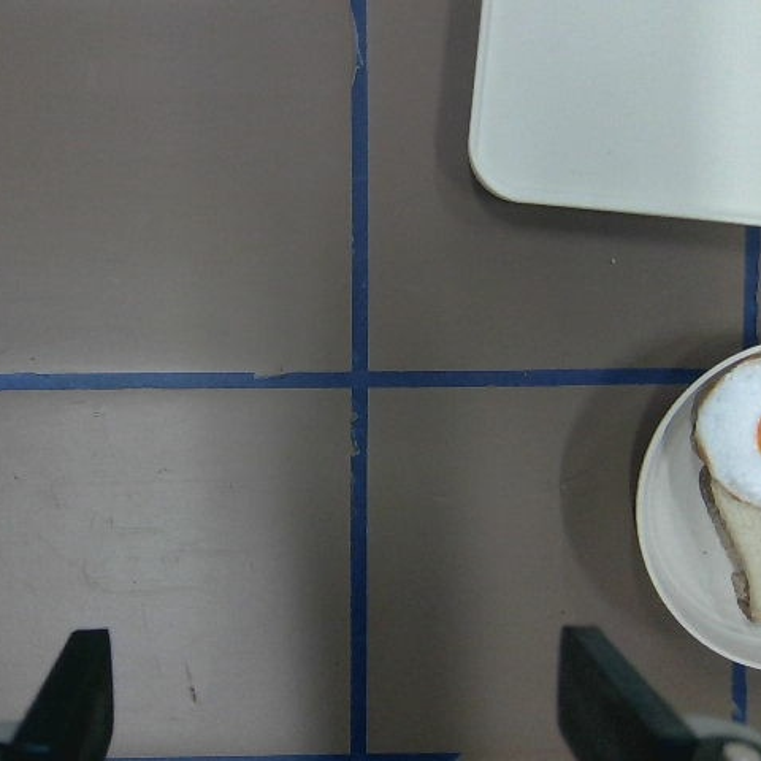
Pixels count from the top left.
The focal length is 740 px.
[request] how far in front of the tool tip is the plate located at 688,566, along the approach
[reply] 28.2 centimetres or so.
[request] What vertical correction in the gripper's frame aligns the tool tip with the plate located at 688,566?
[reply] Go 8.7 centimetres down.
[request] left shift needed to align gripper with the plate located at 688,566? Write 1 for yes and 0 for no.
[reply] 0
